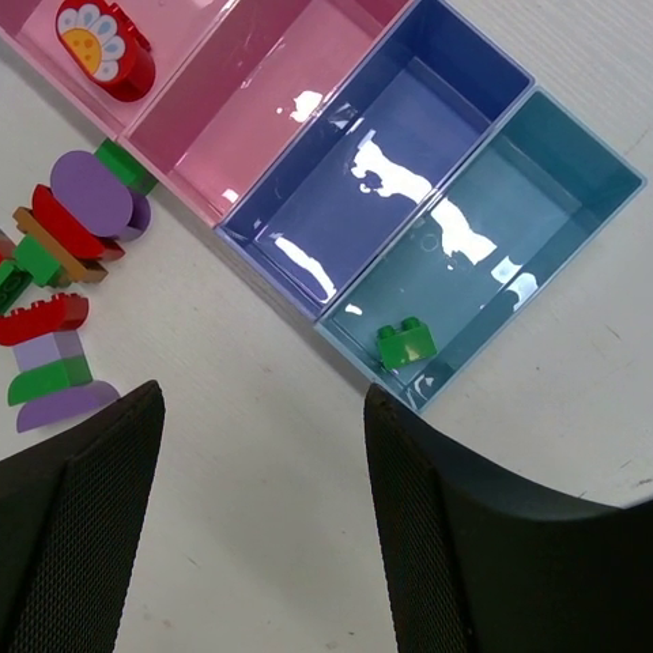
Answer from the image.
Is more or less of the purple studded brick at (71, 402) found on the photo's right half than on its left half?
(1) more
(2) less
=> (2)
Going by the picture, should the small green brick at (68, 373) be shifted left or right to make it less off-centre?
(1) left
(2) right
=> (2)
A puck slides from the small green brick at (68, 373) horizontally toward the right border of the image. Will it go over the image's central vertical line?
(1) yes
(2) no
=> (1)
